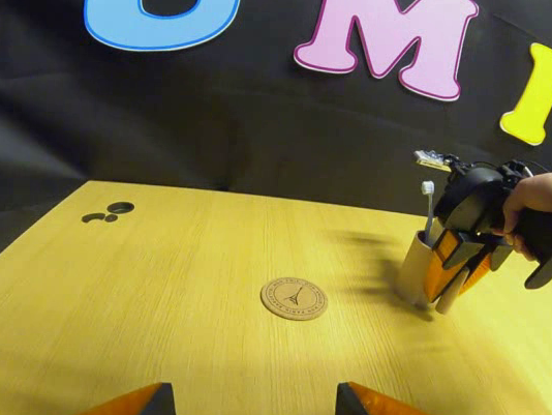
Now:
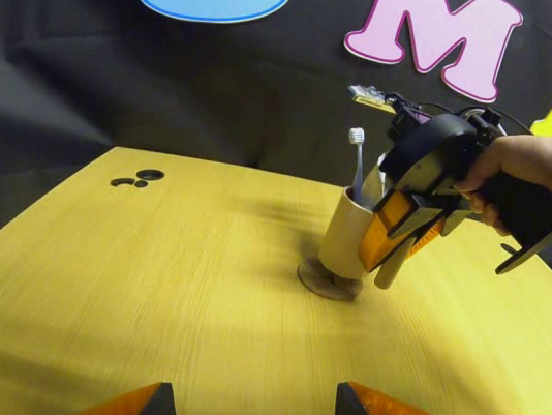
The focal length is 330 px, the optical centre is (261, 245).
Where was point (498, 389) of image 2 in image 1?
[477, 394]
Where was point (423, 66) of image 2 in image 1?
[378, 72]
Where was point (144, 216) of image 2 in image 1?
[114, 249]
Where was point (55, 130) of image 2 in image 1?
[29, 169]
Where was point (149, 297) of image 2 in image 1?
[119, 328]
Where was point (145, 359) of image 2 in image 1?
[116, 386]
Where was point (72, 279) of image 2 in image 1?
[50, 315]
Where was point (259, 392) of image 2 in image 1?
[223, 412]
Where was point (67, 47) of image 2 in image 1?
[31, 87]
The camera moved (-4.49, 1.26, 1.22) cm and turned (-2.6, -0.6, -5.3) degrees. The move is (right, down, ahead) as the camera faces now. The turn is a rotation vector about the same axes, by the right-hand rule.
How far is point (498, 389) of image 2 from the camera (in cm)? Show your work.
In image 1: (477, 394)
Lens distortion: too large to triangulate
Depth: about 28.0 cm
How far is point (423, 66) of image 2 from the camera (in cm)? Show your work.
In image 1: (378, 72)
Lens distortion: too large to triangulate
Depth: about 49.0 cm
